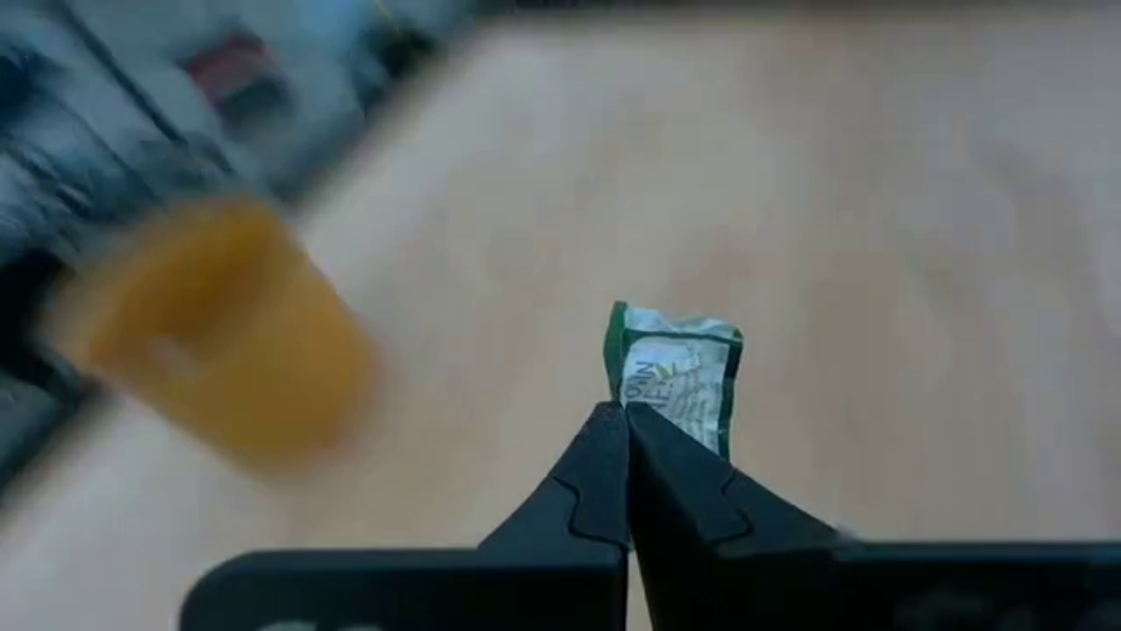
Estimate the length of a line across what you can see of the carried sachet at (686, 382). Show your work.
Real span ≈ 2.7 cm
Endpoints: (607, 368), (732, 391)
Span in the image = √((732 − 607)² + (391 − 368)²) = 127 px
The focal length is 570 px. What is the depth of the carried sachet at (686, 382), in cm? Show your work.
Distance from the camera = focal length × real span / span in the image = 570 × 2.7 / 127 = 12.1 cm
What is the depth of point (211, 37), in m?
2.567
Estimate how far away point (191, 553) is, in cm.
27.2
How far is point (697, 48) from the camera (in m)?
0.465
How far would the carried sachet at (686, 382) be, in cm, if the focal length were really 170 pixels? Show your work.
Distance from the camera = focal length × real span / span in the image = 170 × 2.7 / 127 = 3.6 cm
